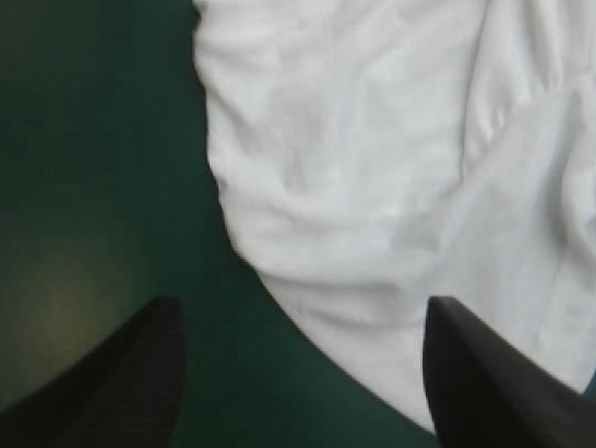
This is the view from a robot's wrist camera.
Question: Out of pixel (397, 375) and pixel (115, 352), which one is the farther away?
Answer: The more distant is pixel (397, 375).

Question: If I drew a straight line from pixel (173, 2) to pixel (485, 104), how long would it be? Roughly is fine.
Answer: Somewhere around 162 mm.

Question: From where the camera is, is pixel (368, 179) the more distant one compared to pixel (119, 428)? Return a boolean.
Answer: true

Question: At what distance from the camera does pixel (420, 328) appear? Roughly is fine.
Answer: I'd say 257 mm.

Question: Straight-line distance, pixel (397, 375) to pixel (368, 179)? Roughly is fine.
Answer: My estimate is 91 mm.

Question: Distance between pixel (115, 352) and pixel (119, 428) please
Roughly is fine.
Answer: They're about 13 mm apart.

